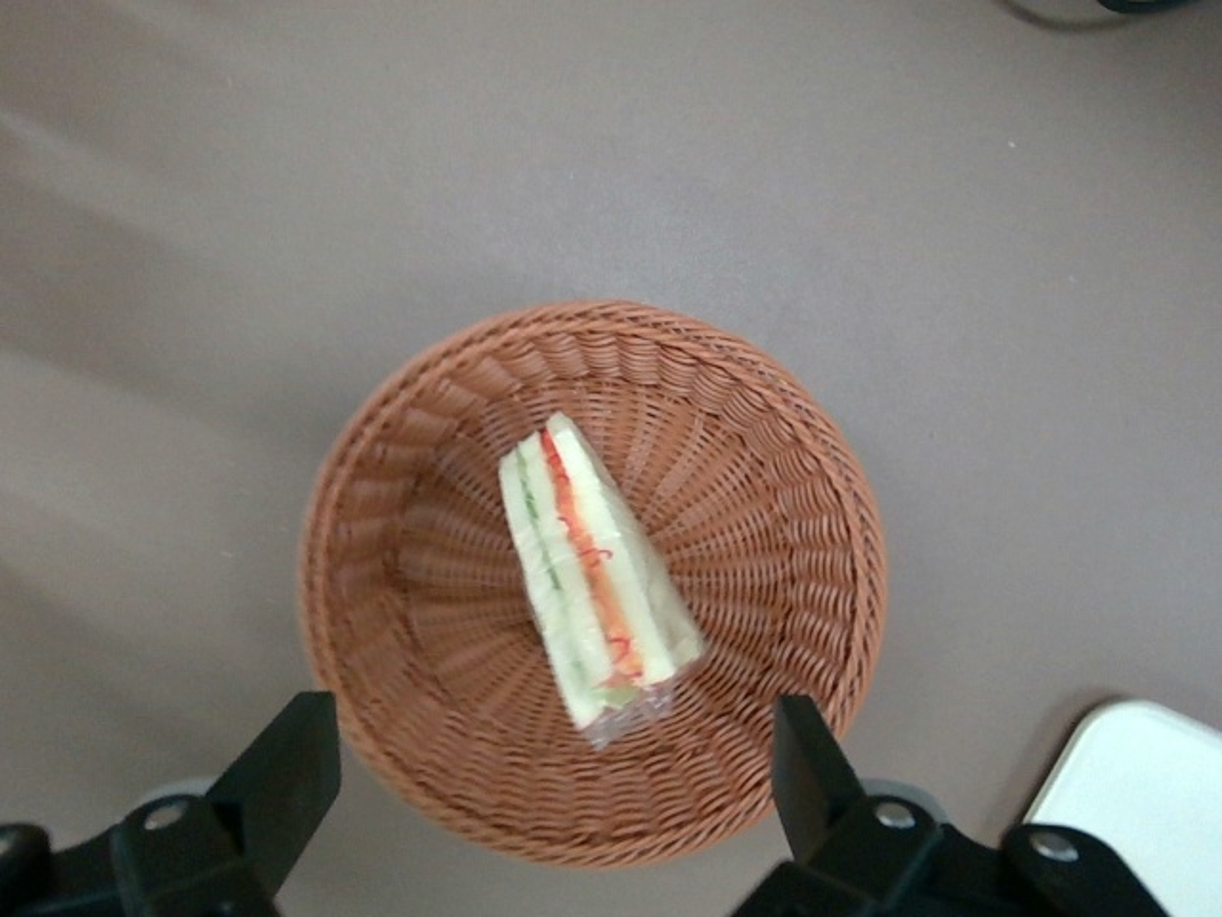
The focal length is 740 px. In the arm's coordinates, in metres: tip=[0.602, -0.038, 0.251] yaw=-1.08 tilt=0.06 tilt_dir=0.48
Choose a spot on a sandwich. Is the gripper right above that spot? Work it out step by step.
Sandwich: pixel (587, 583)
Where the gripper would land: (586, 544)
Offset right in the picture ≈ 0.000 m
Offset up in the picture ≈ -0.015 m
Picture right, in the arm's axes = (cos(yaw), sin(yaw)) = (cos(-1.08), sin(-1.08)) = (0.471, -0.882)
Picture up, in the arm's axes = (-sin(yaw), cos(yaw)) = (0.882, 0.471)
Move = offset right · picture right + offset up · picture up = 0.000 · (0.471, -0.882) + (-0.015) · (0.882, 0.471) = (-0.013, -0.007) m
New position = tip + move = (0.602, -0.038) + (-0.013, -0.007) = (0.589, -0.045) m
Length of the move = √((-0.013)² + (-0.007)²) = 0.015 m
Lined up (within 0.02 m)? 0.015 < 0.02, so yes
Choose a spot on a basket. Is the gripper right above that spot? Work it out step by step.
Basket: pixel (802, 572)
Where the gripper would land: (586, 544)
Offset right in the picture ≈ 0.115 m
Offset up in the picture ≈ -0.031 m
Picture right, in the arm's axes = (cos(yaw), sin(yaw)) = (cos(-1.08), sin(-1.08)) = (0.471, -0.882)
Picture up, in the arm's axes = (-sin(yaw), cos(yaw)) = (0.882, 0.471)
Move = offset right · picture right + offset up · picture up = 0.115 · (0.471, -0.882) + (-0.031) · (0.882, 0.471) = (0.027, -0.116) m
New position = tip + move = (0.602, -0.038) + (0.027, -0.116) = (0.629, -0.154) m
Length of the move = √(0.027² + (-0.116)²) = 0.119 m
Lined up (within 0.02 m)? 0.119 ≥ 0.02, so no
